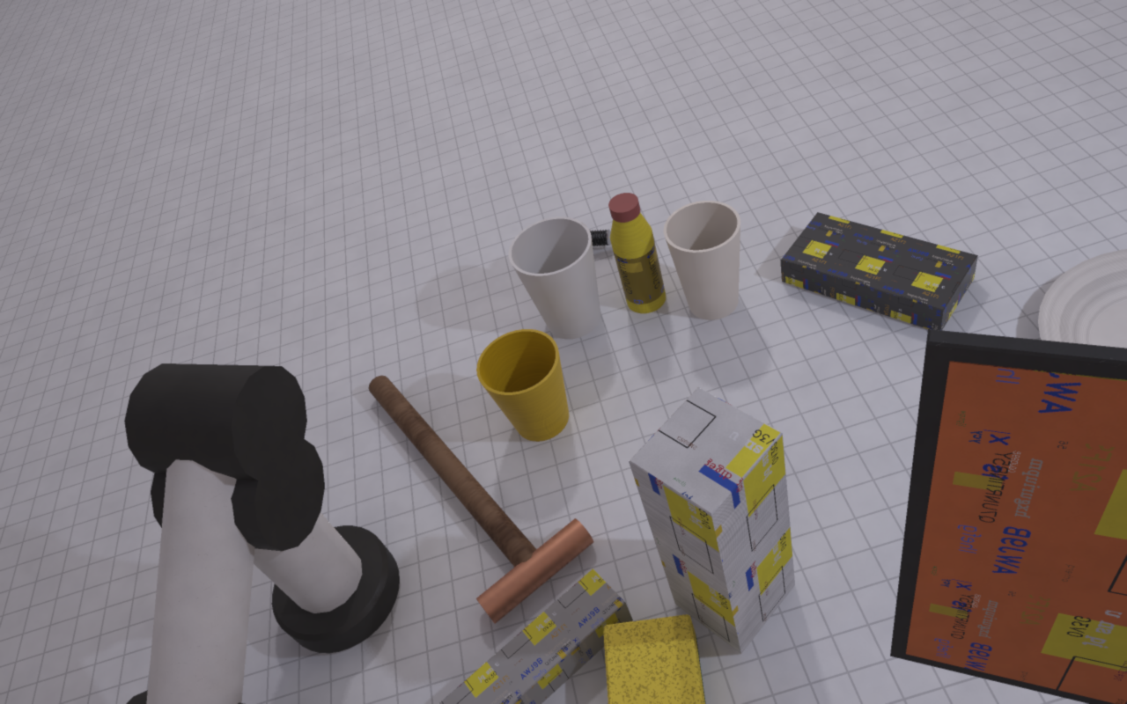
Estimate the cup near <565, 287>'s real width, not how big it looks in the image. (Unit: m) Return JSON. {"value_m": 0.076}
I'd like the real length of the cup near <565, 287>, please. (Unit: m) Return JSON. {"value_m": 0.127}
